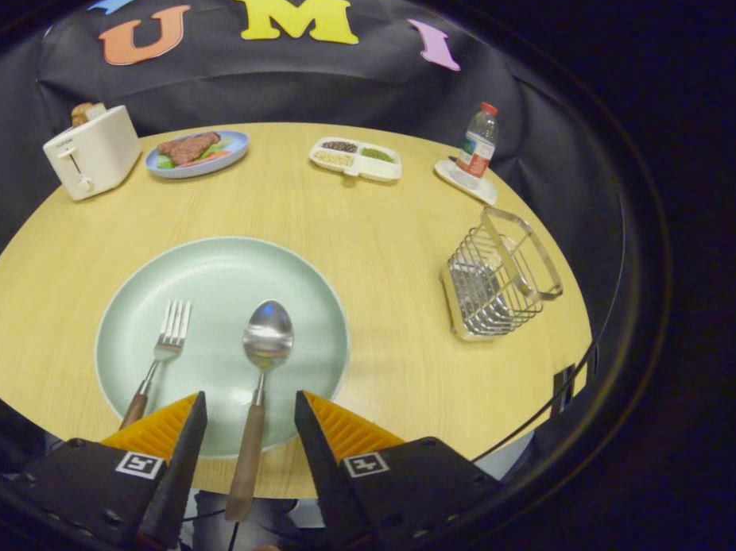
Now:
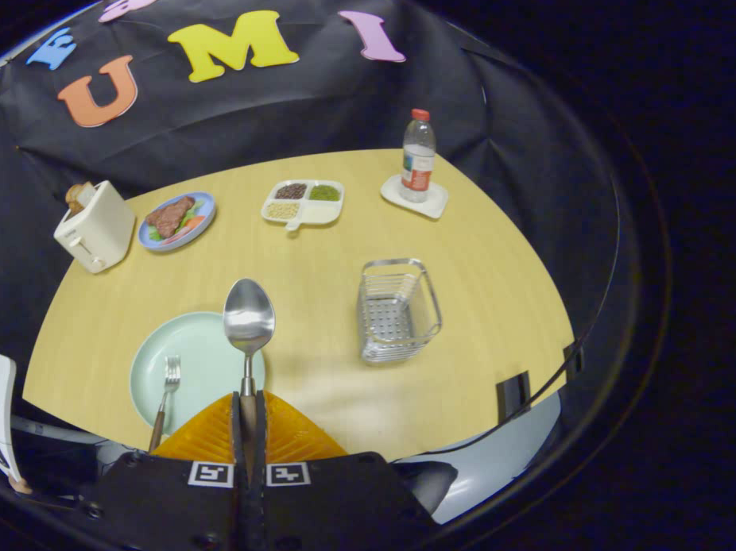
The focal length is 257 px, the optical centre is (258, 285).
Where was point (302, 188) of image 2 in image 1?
[352, 147]
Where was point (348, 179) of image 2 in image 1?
[399, 151]
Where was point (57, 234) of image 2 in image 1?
[48, 145]
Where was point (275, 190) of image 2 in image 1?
[321, 142]
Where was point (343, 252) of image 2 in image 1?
[407, 211]
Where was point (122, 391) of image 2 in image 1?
[78, 356]
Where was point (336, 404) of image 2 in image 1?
[426, 392]
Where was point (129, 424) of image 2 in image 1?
[83, 412]
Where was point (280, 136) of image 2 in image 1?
[319, 105]
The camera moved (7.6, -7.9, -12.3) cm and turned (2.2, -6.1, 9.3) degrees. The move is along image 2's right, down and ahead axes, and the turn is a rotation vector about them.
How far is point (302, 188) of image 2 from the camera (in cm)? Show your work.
In image 1: (352, 147)
Lens distortion: too large to triangulate
Depth by eye ≈ 51.9 cm
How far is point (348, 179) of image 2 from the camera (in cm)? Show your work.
In image 1: (399, 151)
Lens distortion: too large to triangulate
Depth by eye ≈ 53.2 cm
